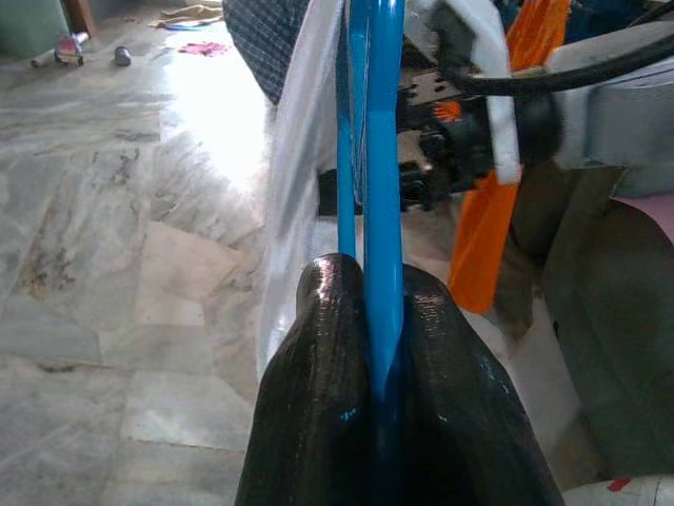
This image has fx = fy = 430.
<question>Along the optical axis, what's the offset from the spot at pixel 529,156 to the spot at pixel 217,251? (in centimeters)</question>
<answer>94.5cm</answer>
<question>Estimate how far from the lens the spot at pixel 560,260 is. (in centimeters)</question>
<answer>100.0cm</answer>
<question>How much farther away does the spot at pixel 217,358 sit than the spot at pixel 371,370? (in centimeters)</question>
<answer>87.2cm</answer>
<question>Camera-to-spot at pixel 192,311 range? (in centimeters)</question>
<answer>102.6cm</answer>
<question>Say the depth of the spot at pixel 59,371. (in centimeters)</question>
<answer>90.0cm</answer>
<question>Distance between the spot at pixel 560,260 and the spot at pixel 529,156 please
(in centimeters)</question>
<answer>86.5cm</answer>
<question>Say how far the spot at pixel 59,371 is from the spot at pixel 217,358. (in centimeters)</question>
<answer>32.6cm</answer>
